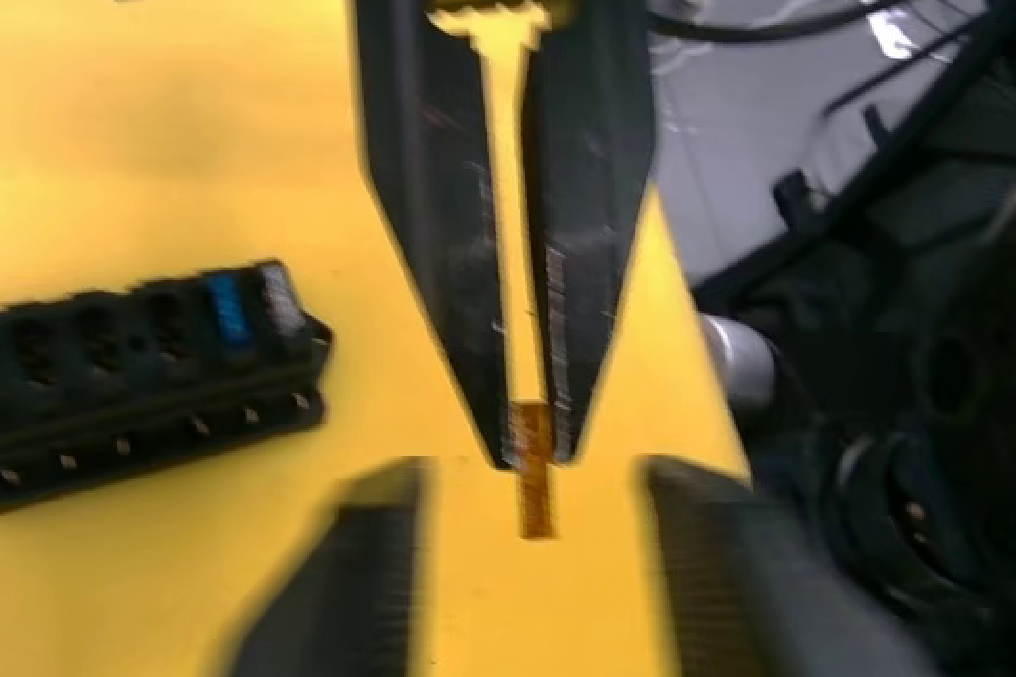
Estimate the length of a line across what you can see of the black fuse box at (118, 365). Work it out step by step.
True span ≈ 4.6 cm
Opposite edges: (106, 292), (136, 469)
Apparent span = √((136 - 106)² + (469 - 292)²) = 180 px
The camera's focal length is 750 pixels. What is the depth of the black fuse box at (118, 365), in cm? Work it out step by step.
Distance from the camera = focal length · true span / apparent span = 750 · 4.6 / 180 = 19.2 cm
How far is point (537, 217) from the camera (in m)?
0.091
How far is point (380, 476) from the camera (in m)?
0.093
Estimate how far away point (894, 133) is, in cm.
53.2
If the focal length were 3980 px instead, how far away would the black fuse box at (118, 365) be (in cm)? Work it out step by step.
Distance from the camera = focal length · true span / apparent span = 3980 · 4.6 / 180 = 101.7 cm
